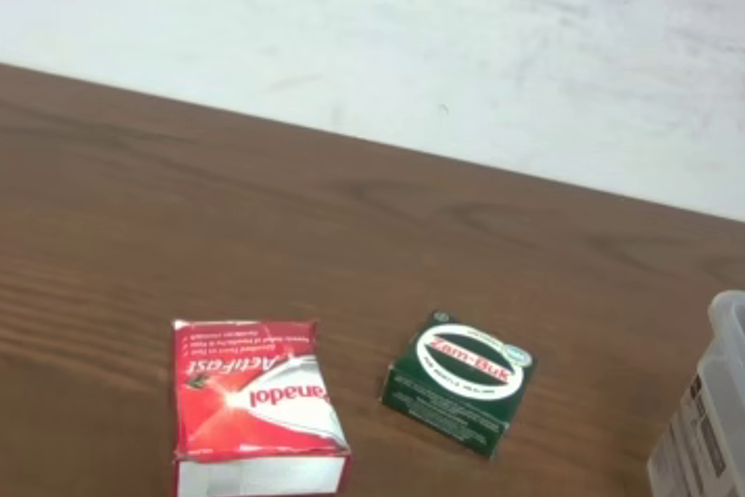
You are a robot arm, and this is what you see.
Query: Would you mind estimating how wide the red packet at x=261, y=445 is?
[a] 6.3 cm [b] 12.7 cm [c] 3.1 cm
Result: a
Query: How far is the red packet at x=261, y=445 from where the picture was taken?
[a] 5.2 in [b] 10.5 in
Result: b
